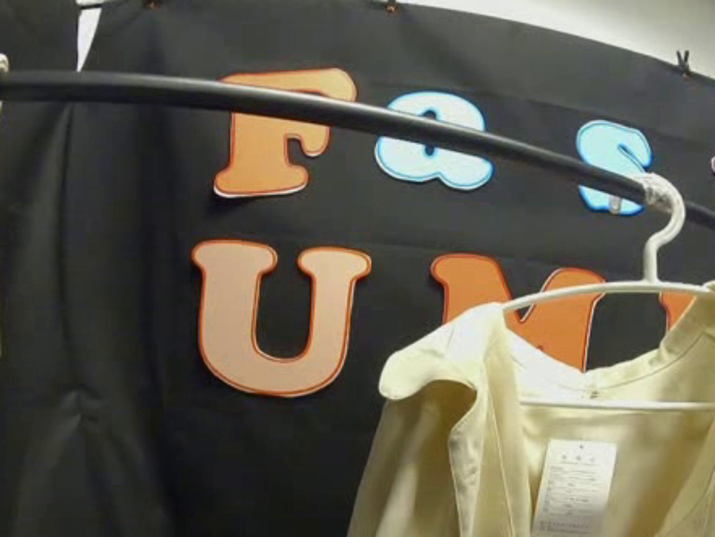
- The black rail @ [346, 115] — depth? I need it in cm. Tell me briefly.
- From the lens, the black rail @ [346, 115] is about 29.4cm away.
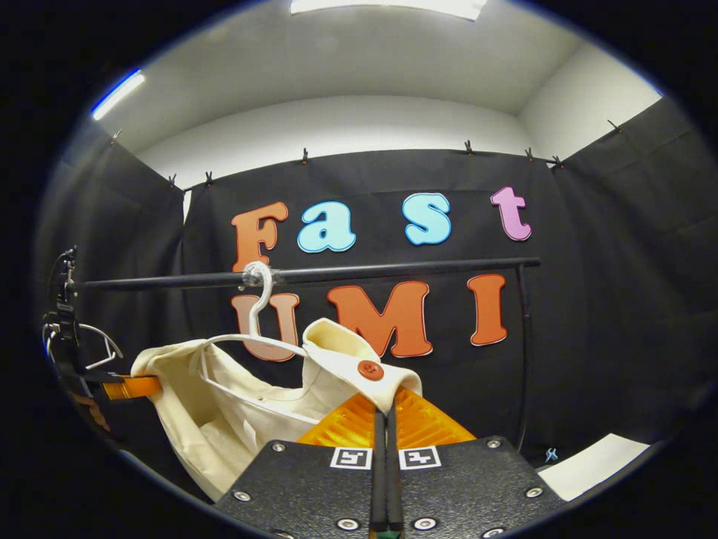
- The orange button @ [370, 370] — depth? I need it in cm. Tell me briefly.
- From the lens, the orange button @ [370, 370] is about 12.8cm away.
